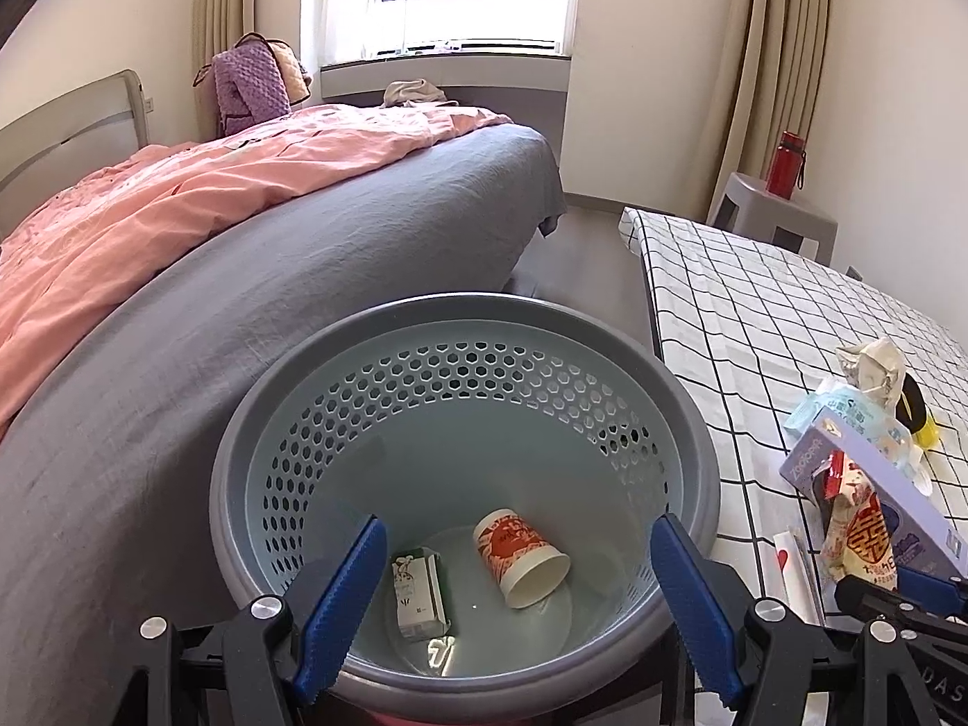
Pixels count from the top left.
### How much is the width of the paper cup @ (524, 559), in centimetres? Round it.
6 cm

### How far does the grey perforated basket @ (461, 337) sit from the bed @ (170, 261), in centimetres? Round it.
31 cm

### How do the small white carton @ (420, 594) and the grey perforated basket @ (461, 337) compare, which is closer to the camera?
The grey perforated basket

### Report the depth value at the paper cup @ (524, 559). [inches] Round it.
14 in

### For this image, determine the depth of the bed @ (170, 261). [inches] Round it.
11 in

